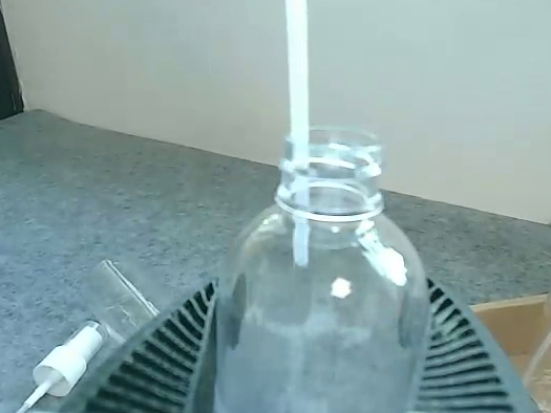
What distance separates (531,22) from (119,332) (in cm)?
38.7

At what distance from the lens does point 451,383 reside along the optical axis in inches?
3.74

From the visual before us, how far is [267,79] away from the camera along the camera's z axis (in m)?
0.514

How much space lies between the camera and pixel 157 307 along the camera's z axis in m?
0.334

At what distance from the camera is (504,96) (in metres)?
0.404

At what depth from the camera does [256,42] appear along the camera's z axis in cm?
50.1

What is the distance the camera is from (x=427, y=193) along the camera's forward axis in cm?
47.8

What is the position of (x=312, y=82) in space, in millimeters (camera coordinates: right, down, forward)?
(38, -129, 486)

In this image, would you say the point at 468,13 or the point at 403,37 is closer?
the point at 468,13

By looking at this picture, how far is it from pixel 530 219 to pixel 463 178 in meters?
0.071

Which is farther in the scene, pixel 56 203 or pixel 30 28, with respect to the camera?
pixel 30 28

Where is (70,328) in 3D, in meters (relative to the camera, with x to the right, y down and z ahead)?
(-0.134, 0.080, 0.320)

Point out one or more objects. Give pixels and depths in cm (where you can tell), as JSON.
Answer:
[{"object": "table uncapped", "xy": [120, 296], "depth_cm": 34.7}, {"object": "thin tube", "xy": [293, 44]}, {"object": "clear bottle", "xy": [319, 255]}]

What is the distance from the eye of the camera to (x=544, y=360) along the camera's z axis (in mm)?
246

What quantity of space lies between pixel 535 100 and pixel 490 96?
1.41 inches

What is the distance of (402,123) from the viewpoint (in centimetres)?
45.9

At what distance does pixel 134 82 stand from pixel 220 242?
1.010 feet

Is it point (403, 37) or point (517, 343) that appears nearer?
point (517, 343)
